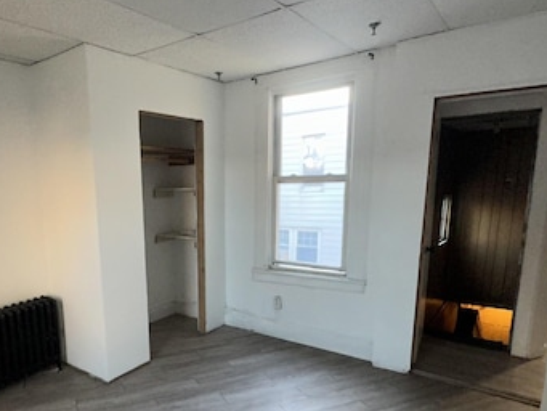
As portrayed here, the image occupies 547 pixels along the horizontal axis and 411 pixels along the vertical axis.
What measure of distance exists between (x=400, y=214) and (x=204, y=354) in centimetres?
201

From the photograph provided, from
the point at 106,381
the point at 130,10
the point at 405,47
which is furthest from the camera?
the point at 405,47

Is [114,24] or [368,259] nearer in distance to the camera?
[114,24]

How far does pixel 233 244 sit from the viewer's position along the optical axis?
4163 millimetres

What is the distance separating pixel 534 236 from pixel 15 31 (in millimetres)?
4225

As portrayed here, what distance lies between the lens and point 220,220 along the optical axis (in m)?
4.11

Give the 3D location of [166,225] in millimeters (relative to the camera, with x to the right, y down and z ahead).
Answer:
(-1276, 243, 4406)

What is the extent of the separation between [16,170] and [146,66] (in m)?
1.34

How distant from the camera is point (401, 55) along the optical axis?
3294 millimetres

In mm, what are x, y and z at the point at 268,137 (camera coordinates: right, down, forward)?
(-105, -618, 3953)

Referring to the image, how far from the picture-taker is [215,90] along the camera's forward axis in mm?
4021

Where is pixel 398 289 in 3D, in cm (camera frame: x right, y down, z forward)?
(93, 70, 333)

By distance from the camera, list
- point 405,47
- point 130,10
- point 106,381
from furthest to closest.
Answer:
point 405,47, point 106,381, point 130,10

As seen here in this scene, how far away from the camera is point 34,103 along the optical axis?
2.94m

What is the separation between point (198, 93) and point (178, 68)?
0.36 metres

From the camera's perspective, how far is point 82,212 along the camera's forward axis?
9.07 feet

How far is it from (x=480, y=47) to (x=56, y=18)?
8.70 feet

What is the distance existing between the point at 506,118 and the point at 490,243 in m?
1.39

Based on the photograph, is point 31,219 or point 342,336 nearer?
point 31,219

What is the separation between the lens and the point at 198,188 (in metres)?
3.89

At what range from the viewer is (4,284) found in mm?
2674

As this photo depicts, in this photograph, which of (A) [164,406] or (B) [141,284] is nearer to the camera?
(A) [164,406]

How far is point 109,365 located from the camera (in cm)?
275
